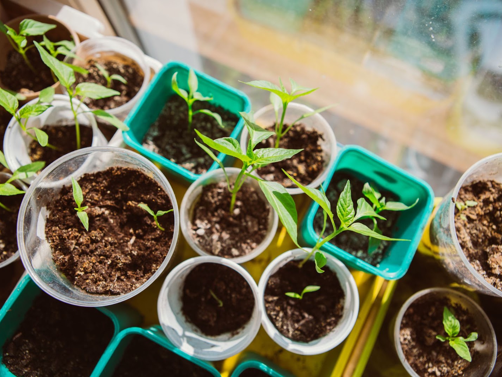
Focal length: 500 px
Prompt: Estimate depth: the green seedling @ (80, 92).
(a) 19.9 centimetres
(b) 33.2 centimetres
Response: (b) 33.2 centimetres

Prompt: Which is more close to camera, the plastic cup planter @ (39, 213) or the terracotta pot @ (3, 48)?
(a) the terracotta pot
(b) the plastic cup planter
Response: (b) the plastic cup planter

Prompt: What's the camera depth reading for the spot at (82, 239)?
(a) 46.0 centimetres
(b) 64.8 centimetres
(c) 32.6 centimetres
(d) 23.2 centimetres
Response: (c) 32.6 centimetres

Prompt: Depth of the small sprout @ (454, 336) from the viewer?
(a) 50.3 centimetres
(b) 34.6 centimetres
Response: (b) 34.6 centimetres

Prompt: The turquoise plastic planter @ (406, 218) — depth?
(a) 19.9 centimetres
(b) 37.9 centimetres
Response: (b) 37.9 centimetres

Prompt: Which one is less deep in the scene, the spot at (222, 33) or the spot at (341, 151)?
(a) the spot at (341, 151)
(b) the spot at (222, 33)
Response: (a) the spot at (341, 151)

